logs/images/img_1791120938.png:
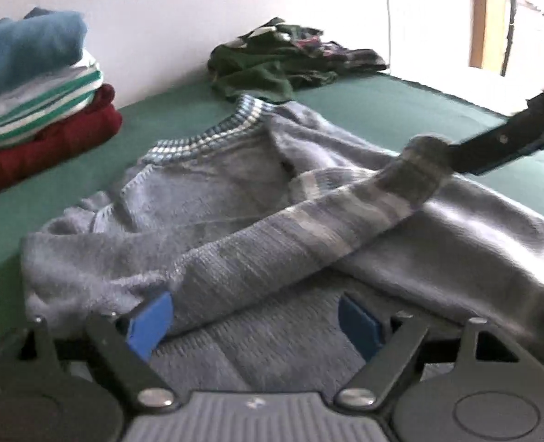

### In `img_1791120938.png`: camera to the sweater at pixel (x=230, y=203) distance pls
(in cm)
About 26.9 centimeters.

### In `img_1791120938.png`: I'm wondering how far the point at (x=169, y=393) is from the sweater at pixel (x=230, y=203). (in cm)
approx 21.5 centimeters

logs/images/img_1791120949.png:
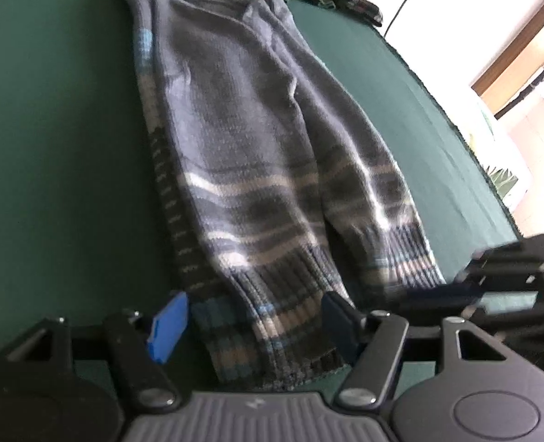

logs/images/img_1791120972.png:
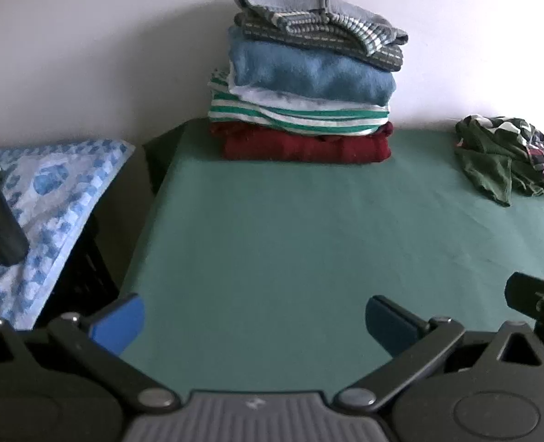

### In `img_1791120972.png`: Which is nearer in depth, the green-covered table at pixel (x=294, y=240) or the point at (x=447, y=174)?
The green-covered table at pixel (x=294, y=240) is closer to the camera.

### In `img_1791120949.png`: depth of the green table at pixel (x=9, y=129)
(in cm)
Looks like 17.7 centimeters.

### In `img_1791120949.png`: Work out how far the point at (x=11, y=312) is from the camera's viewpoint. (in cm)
That's 13.0 centimeters.

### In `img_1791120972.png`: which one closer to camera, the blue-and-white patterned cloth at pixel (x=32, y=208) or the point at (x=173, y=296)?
The point at (x=173, y=296) sits closer.

